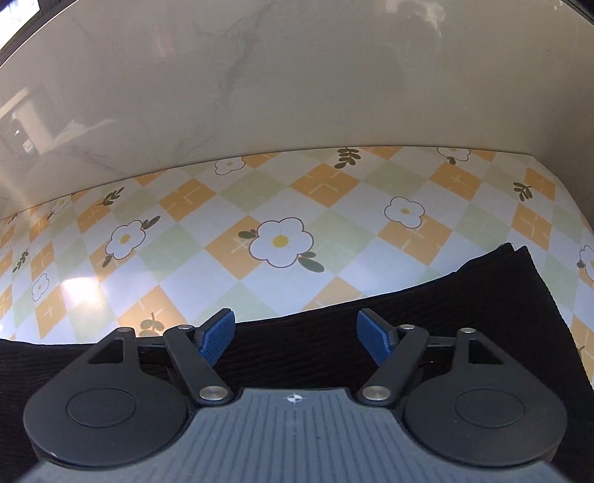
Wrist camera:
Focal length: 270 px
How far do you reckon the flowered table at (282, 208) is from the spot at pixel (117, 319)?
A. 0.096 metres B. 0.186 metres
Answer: B
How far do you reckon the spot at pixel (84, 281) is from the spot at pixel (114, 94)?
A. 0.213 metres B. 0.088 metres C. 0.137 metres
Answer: A
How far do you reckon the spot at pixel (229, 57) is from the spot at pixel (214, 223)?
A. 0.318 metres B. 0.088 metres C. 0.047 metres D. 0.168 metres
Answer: D
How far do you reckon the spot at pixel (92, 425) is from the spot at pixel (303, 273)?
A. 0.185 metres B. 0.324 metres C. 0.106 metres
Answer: A
